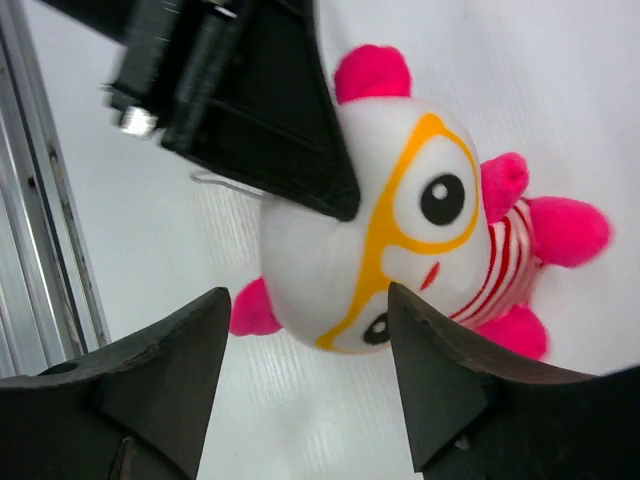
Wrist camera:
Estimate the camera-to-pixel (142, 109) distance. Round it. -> Pixel (142, 109) sits about 12 centimetres away.
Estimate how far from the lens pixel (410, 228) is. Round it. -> Estimated at 16 centimetres.
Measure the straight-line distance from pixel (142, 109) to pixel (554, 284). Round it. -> The distance is about 28 centimetres.
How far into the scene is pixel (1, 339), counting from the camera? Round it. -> About 33 centimetres.
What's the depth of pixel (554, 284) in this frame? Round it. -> Pixel (554, 284) sits about 28 centimetres away.
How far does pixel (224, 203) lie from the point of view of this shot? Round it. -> I'd estimate 31 centimetres.
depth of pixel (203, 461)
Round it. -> Estimated at 31 centimetres.
